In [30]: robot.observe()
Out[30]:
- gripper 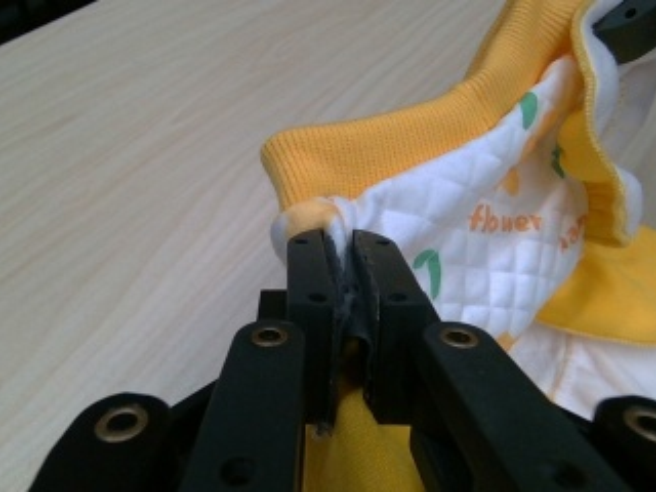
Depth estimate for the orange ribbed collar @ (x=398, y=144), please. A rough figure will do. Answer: 105 mm
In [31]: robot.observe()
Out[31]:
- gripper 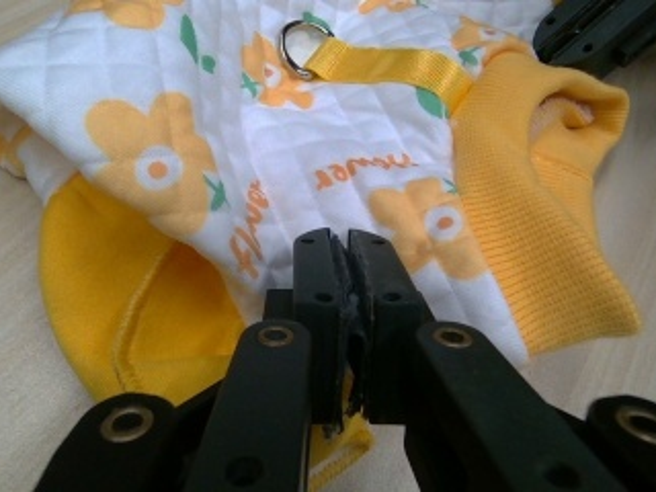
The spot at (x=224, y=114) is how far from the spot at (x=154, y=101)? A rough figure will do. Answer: 26 mm
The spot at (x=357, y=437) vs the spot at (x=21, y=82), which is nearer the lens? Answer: the spot at (x=21, y=82)
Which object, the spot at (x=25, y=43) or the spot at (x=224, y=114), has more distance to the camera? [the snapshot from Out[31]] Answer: the spot at (x=224, y=114)
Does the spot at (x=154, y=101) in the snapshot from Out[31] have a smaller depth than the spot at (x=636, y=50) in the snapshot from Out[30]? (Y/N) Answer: Y
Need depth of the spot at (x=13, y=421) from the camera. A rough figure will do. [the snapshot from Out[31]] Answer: 95 mm
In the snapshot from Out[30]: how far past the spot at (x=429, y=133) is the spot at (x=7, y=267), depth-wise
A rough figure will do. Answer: 110 mm
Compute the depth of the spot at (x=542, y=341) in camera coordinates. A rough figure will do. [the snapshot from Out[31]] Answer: 98 mm
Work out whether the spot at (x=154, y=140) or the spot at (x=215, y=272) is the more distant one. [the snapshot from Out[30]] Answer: the spot at (x=154, y=140)
